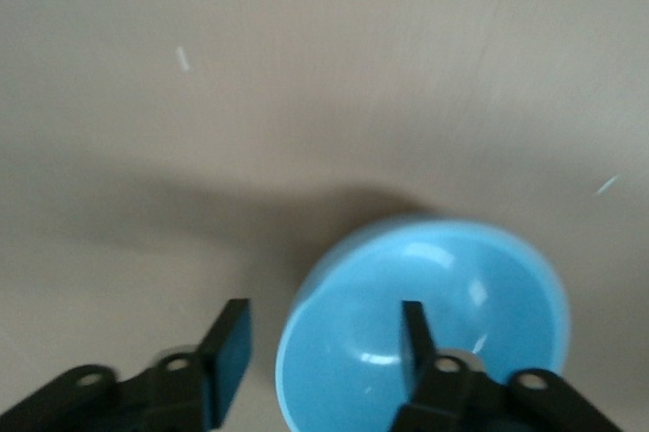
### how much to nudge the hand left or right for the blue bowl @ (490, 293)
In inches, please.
3.0 inches right

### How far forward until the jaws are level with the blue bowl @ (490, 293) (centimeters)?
5.7 centimeters

